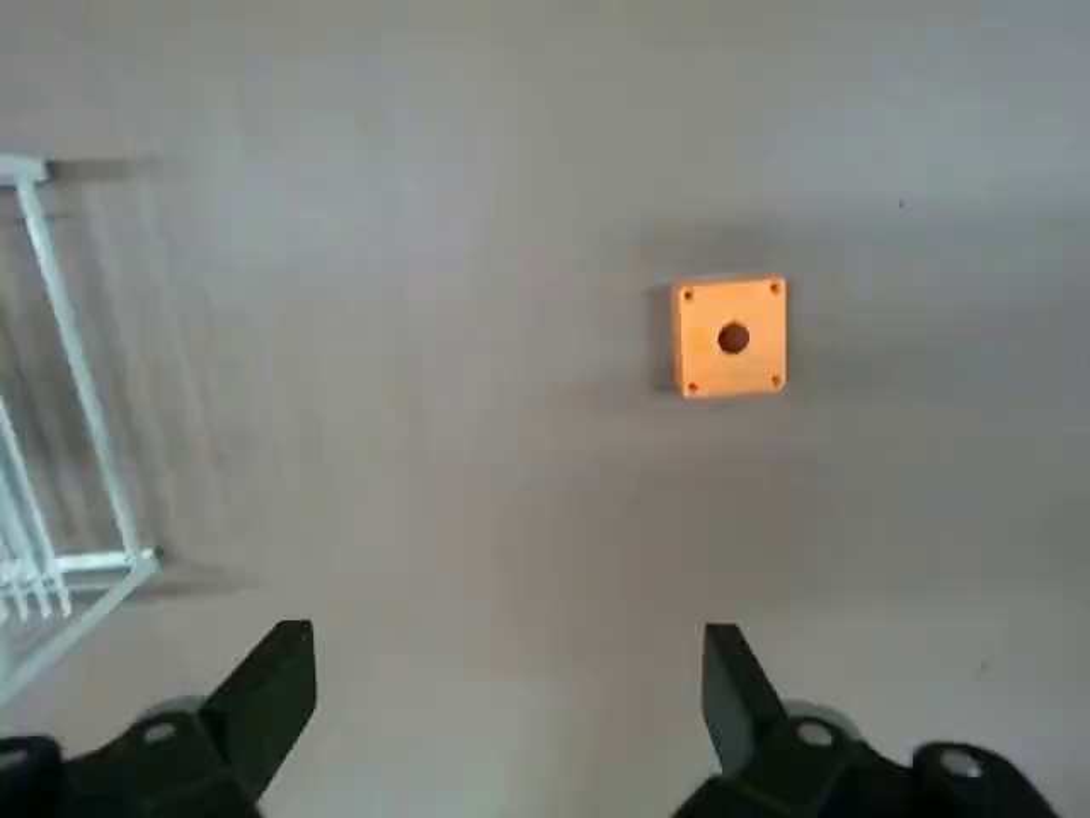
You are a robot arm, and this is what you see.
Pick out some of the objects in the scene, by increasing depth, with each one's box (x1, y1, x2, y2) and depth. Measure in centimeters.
- orange square box: [671, 278, 787, 399]; 46.1 cm
- white wire rack: [0, 155, 158, 706]; 51.8 cm

